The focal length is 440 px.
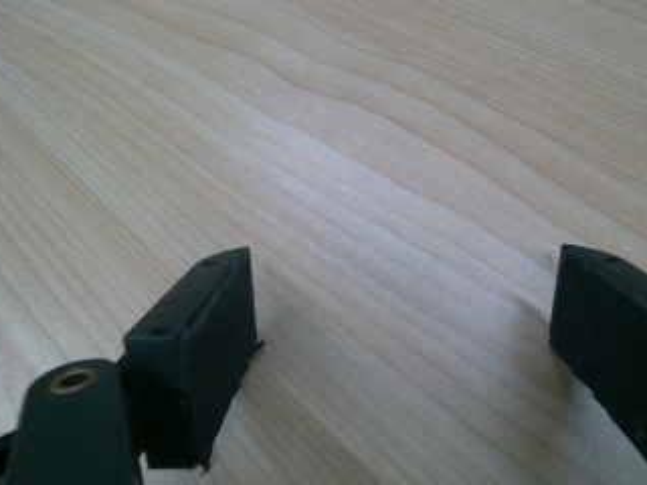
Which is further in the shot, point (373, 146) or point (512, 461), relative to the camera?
point (373, 146)

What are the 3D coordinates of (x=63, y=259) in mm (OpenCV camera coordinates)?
(-68, 5, 122)

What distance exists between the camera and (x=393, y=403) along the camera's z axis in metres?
0.10

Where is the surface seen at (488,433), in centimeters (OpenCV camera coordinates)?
(3.5, 4.1, 9.0)

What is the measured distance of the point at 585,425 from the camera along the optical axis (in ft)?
0.29

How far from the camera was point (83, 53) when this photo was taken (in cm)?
16.6

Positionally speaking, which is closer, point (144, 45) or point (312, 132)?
point (312, 132)

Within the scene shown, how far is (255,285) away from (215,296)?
0.132 feet

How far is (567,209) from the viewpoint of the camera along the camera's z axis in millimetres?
116

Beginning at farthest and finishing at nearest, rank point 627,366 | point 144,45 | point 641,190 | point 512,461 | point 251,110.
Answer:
point 144,45, point 251,110, point 641,190, point 512,461, point 627,366

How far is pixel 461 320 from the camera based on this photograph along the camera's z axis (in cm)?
10.3

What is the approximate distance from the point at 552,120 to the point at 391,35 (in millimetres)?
66

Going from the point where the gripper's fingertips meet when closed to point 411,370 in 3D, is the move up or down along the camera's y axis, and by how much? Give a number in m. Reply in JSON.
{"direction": "down", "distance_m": 0.023}

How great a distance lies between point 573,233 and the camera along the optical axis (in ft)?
0.37

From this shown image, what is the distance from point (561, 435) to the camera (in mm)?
89

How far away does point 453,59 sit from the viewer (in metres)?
0.15

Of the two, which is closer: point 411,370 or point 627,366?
point 627,366

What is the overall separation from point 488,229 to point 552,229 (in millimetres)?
18

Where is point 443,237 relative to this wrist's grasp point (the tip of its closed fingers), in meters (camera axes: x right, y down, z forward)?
(0.013, -0.008, 0.004)

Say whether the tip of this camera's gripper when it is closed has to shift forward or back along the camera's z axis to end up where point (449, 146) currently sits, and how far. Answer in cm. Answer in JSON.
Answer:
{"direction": "forward", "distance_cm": 1.9}

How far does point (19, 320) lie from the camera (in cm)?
11.4

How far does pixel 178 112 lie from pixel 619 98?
0.14m

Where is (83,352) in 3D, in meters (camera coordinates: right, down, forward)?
(-0.056, 0.026, 0.108)

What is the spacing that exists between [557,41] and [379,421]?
0.475 ft

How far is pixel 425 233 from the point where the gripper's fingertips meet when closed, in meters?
0.01

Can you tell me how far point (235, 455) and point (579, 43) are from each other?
170 mm

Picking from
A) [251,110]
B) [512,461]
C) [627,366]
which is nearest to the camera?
[627,366]
